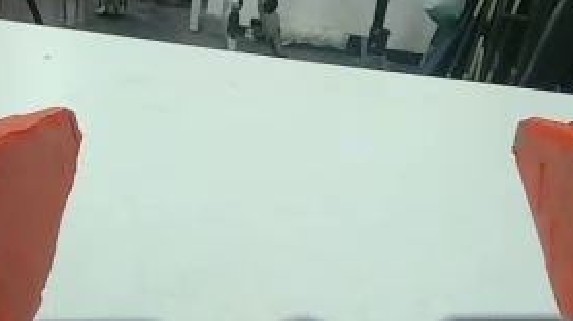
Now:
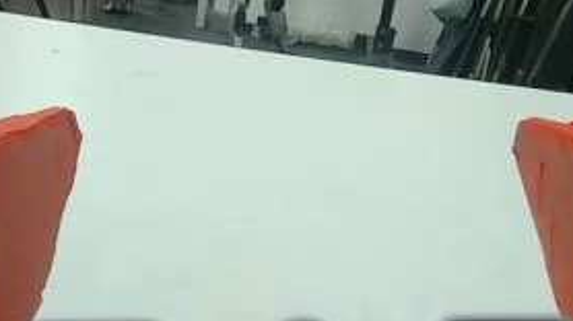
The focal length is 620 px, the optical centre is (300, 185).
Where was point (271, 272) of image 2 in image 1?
[268, 278]
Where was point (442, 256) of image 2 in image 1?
[440, 259]
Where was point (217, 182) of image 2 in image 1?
[213, 187]
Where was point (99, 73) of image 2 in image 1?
[93, 78]
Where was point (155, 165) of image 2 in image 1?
[151, 171]
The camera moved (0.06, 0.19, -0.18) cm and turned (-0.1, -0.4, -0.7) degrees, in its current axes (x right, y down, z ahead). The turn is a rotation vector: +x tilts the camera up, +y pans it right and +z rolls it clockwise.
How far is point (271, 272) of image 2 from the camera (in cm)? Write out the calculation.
Match in image 1: (268, 278)
Lens distortion: small
With the camera's turn undone = (268, 278) rotated by (0.1, 0.4, 0.7) degrees = (271, 276)
Disparity in y = 276 - 272 = 4 px, too small to triangulate
Depth ≈ 28.3 cm
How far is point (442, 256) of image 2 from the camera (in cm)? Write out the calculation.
Match in image 1: (440, 259)
Lens distortion: small
With the camera's turn undone = (440, 259) rotated by (0.1, 0.4, 0.7) degrees = (444, 260)
Disparity in y = 260 - 256 = 4 px, too small to triangulate
Depth ≈ 31.9 cm
